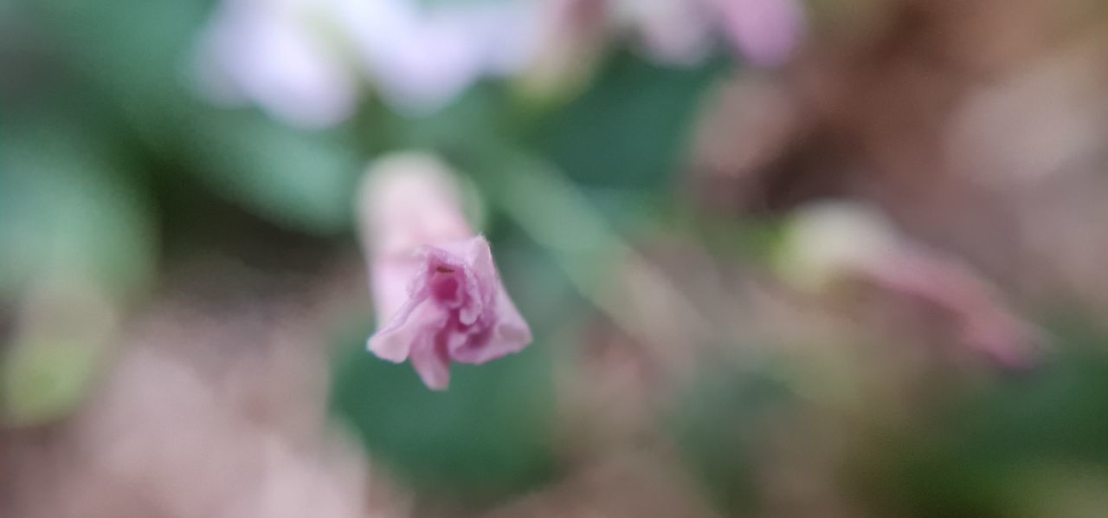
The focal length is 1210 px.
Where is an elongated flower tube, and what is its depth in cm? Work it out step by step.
Pixel: (432, 273)
Endpoints: (388, 158), (466, 362)
Apparent size = sqrt((466 - 388)^2 + (362 - 158)^2) = 218 px
Real size ≈ 1.2 cm
Distance from the camera = focal length * real size / apparent size = 1210 * 1.2 / 218 = 6.7 cm
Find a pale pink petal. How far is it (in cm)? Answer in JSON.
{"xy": [407, 329], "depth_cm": 6.4}
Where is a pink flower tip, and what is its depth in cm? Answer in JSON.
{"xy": [450, 312], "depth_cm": 6.5}
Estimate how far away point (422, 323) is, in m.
0.065
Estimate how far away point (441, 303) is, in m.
0.065
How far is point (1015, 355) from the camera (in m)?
0.097
